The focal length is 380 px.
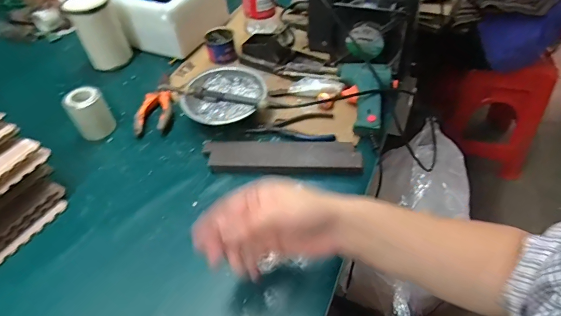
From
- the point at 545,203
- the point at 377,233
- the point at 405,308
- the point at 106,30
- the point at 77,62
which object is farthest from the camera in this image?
the point at 545,203

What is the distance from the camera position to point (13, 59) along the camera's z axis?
0.779m

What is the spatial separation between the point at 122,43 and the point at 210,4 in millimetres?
173

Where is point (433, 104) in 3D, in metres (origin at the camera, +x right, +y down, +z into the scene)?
(0.592, -0.205, 1.458)

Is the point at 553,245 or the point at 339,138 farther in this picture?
the point at 339,138

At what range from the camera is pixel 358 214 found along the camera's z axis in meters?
0.362

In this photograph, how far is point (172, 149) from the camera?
580 mm

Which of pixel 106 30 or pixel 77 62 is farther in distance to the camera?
pixel 77 62

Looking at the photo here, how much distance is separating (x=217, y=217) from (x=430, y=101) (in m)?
1.291

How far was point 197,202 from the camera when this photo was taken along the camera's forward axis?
50.5 cm

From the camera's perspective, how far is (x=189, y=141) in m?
0.588

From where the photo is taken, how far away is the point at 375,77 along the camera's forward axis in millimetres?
603

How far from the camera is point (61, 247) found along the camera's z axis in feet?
1.535

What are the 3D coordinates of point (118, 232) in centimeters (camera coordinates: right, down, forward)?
(-19.7, 9.2, 47.7)

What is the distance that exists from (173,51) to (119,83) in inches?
4.32

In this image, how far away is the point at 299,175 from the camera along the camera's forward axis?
0.522 m

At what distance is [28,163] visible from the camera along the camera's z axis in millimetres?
472

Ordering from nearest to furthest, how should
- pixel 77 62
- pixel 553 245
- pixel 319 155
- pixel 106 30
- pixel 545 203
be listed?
pixel 553 245
pixel 319 155
pixel 106 30
pixel 77 62
pixel 545 203

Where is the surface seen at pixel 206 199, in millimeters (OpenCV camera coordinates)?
(-96, 55, 506)

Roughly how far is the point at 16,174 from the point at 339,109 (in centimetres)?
43.0

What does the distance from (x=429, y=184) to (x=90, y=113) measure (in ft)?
1.872

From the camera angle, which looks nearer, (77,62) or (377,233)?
(377,233)

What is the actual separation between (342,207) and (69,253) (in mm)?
329
